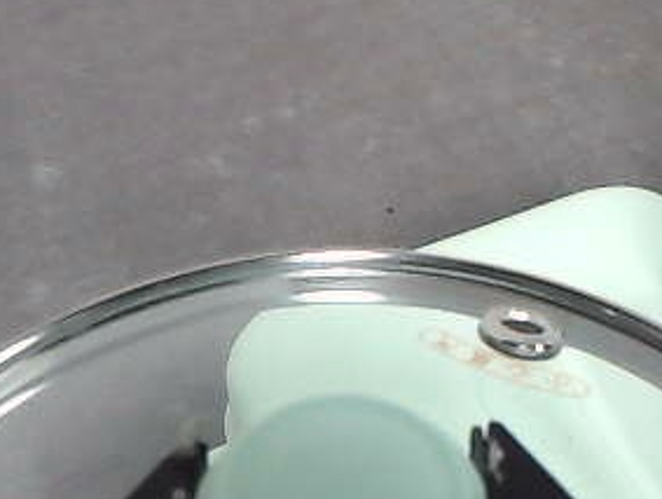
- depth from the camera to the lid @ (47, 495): 0.162 m.
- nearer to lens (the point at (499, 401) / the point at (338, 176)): The point at (499, 401).
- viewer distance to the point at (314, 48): 0.549 m.
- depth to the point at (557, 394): 0.172 m.
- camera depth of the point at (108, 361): 0.174 m.
